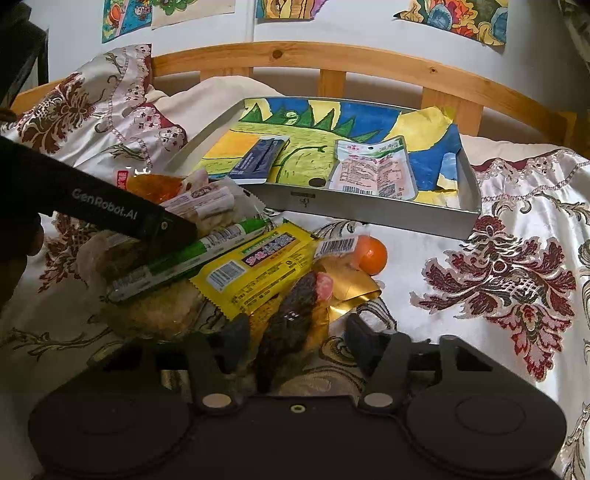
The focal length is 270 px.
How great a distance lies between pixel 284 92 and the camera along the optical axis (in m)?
0.46

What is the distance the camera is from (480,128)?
1.247 ft

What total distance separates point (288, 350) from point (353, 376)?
36mm

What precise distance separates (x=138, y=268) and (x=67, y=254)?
0.12 meters

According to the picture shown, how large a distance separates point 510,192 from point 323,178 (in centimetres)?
23.6

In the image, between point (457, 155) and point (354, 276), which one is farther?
point (457, 155)

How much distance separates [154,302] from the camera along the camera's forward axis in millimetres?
159

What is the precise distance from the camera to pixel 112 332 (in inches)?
5.78

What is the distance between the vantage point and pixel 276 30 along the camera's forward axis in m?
0.43

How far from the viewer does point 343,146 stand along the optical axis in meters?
0.33

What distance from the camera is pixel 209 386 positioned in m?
0.06

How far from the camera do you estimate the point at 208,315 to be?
0.17m

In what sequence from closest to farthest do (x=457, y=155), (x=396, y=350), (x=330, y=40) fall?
(x=396, y=350)
(x=457, y=155)
(x=330, y=40)

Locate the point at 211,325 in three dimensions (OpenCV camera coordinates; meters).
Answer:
(-0.056, 0.045, 0.167)

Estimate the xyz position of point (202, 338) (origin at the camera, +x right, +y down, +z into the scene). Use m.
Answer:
(-0.033, 0.028, 0.087)

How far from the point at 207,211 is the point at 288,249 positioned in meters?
0.07

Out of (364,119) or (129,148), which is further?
(364,119)

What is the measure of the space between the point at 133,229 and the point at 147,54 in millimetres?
598

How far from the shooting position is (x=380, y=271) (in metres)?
0.20

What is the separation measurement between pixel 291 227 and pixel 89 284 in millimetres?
169

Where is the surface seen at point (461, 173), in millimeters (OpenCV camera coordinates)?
(186, -93, 266)

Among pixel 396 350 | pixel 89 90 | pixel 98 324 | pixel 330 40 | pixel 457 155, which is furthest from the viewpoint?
pixel 330 40

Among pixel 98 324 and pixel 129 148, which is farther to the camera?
pixel 129 148
